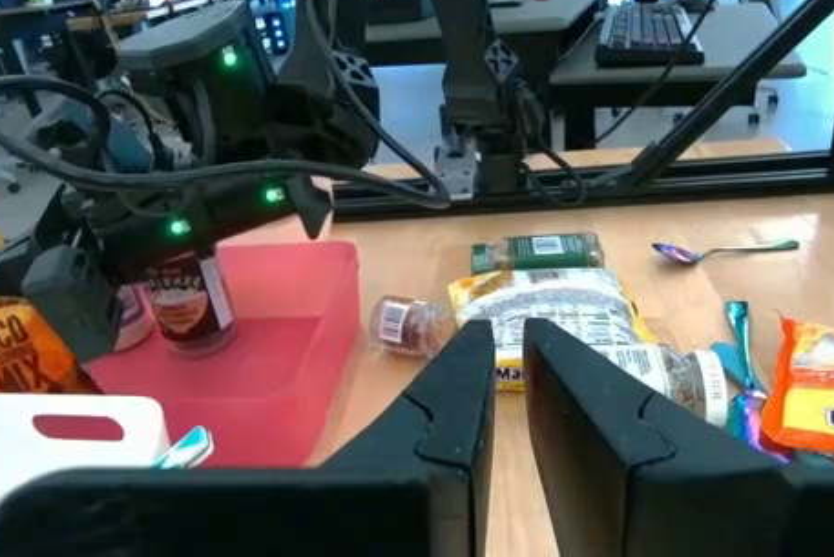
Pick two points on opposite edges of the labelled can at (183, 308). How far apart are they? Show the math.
Actual span ≈ 5.3 cm
Endpoints: (156, 317), (225, 295)
Apparent span = √((225 − 156)² + (317 − 295)²) = 72 px
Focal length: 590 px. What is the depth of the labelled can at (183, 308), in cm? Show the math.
Distance from the camera = focal length × actual span / apparent span = 590 × 5.3 / 72 = 43.4 cm
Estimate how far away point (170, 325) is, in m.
0.455
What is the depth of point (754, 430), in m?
0.334
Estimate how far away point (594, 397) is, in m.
0.073
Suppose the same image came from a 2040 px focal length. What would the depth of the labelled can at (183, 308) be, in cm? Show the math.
Distance from the camera = focal length × actual span / apparent span = 2040 × 5.3 / 72 = 150.2 cm
